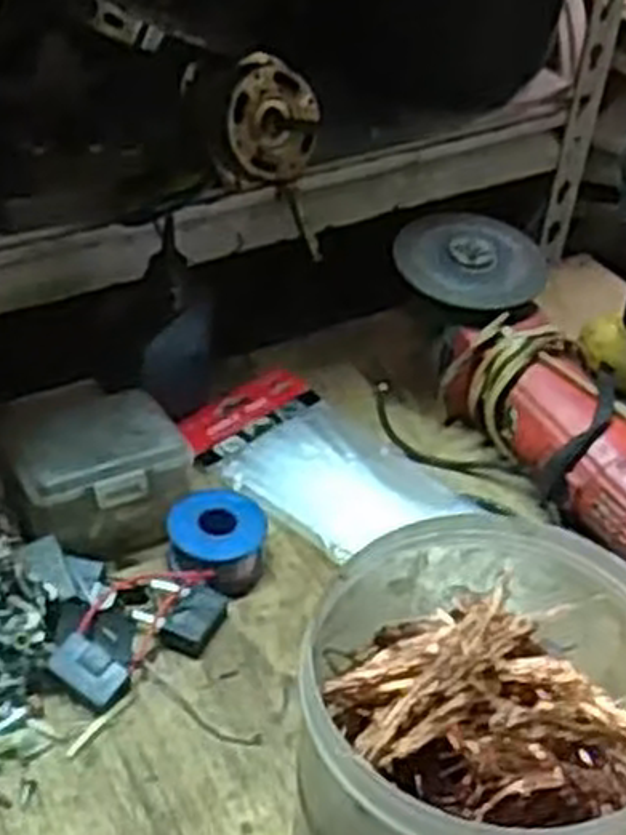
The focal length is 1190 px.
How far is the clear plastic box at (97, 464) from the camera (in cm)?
66.5
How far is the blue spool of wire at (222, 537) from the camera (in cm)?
66.0
